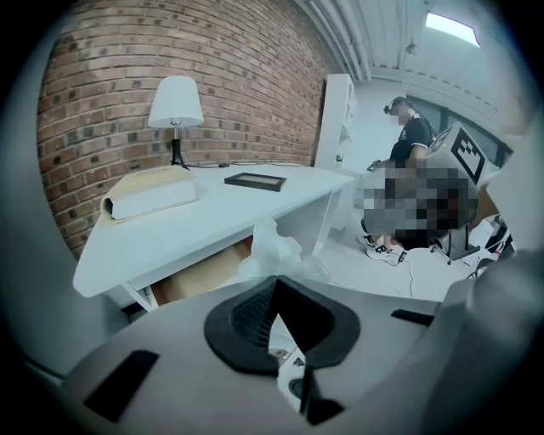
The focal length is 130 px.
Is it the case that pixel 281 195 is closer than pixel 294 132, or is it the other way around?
pixel 281 195

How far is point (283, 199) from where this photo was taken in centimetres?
26.6

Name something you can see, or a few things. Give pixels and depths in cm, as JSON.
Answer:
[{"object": "drawer", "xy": [200, 278], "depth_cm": 29.9}]

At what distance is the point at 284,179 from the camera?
37.2 centimetres

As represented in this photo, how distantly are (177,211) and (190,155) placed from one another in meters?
0.556

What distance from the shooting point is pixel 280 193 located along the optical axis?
0.298 meters

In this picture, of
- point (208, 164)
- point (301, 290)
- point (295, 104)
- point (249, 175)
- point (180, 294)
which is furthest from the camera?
point (295, 104)

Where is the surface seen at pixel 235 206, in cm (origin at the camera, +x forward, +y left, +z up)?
(21.2, 6.4, 1.7)

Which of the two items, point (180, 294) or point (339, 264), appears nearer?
point (180, 294)

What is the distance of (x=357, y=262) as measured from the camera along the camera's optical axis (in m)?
1.119

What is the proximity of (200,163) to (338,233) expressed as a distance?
5.330 feet

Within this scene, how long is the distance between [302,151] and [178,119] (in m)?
1.278

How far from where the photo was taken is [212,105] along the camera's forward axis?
0.512 metres

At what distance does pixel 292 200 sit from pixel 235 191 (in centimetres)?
12.9

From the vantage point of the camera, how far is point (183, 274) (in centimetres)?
28.5

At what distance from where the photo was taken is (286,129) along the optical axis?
1.009 m

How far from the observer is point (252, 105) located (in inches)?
26.68

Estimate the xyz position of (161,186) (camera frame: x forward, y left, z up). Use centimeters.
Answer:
(16.3, 17.6, 4.7)
